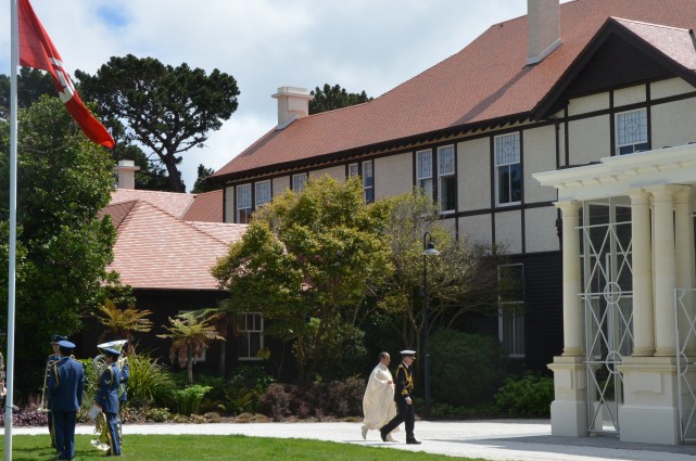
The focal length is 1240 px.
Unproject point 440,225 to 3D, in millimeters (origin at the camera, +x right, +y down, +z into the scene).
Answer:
(2486, -146, 33372)

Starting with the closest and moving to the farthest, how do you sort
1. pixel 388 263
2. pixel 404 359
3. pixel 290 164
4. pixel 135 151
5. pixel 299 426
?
pixel 404 359 < pixel 299 426 < pixel 388 263 < pixel 290 164 < pixel 135 151

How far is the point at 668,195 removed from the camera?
2036cm

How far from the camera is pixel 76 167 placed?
27.7 metres

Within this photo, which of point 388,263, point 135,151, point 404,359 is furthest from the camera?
point 135,151

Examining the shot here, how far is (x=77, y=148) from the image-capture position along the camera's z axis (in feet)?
90.5

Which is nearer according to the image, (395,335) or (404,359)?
(404,359)

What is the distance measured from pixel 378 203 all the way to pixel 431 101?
795 cm

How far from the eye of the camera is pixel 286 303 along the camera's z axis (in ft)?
94.8

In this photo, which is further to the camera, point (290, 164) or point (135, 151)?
point (135, 151)

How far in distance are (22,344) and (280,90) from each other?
22.1m

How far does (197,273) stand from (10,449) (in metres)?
17.6

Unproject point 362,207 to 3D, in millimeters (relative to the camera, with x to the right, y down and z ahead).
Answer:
(348, -563, 30547)

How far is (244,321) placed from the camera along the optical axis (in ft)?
105

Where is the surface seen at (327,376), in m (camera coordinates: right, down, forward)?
(-0.51, 3.65, 30.76)

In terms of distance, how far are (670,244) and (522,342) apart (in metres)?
12.6

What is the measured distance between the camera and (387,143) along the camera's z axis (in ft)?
120

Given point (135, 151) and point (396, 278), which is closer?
point (396, 278)

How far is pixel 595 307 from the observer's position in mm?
27598

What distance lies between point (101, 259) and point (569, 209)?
10.5 metres

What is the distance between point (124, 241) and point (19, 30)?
17932 mm

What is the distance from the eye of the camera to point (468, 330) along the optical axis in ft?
110

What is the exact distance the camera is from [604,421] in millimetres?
26385
